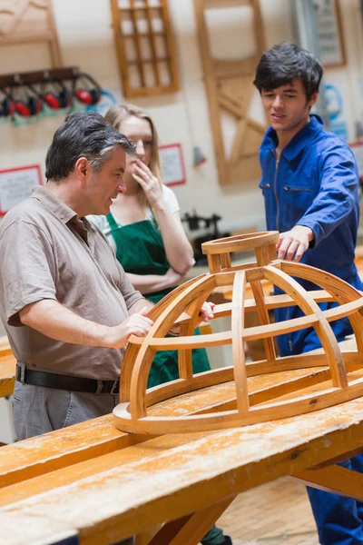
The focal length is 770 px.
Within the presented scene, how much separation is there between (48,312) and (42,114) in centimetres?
481

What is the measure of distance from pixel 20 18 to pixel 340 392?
5.29 meters

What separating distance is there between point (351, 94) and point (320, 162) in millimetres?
5834

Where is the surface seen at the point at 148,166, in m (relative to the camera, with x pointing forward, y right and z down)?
(3.36, -0.14, -0.46)

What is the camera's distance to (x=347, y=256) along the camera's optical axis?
296 centimetres

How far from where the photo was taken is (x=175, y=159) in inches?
289

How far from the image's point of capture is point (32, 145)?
6.54 m

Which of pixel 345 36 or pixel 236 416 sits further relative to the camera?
pixel 345 36

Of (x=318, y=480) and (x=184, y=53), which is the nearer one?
(x=318, y=480)

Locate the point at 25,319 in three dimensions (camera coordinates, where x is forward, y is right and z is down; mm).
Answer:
(2098, -424, 127)

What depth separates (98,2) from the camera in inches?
273

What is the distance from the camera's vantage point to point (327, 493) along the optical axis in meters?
2.85

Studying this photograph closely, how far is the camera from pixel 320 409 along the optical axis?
191cm

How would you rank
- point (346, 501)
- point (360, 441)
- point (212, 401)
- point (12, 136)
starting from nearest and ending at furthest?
point (360, 441) → point (212, 401) → point (346, 501) → point (12, 136)

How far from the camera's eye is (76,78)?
21.9ft

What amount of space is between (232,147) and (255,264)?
5689 mm

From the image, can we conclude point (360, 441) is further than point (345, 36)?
No

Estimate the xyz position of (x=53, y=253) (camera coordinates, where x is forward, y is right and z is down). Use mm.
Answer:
(2244, -372, -54)

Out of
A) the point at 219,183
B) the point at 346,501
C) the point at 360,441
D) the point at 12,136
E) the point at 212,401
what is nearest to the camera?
the point at 360,441

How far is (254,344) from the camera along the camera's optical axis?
4.96 metres

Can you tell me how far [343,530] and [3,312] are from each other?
1.51 meters

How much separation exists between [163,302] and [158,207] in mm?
1094

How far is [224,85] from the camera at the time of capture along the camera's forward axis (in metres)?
7.62
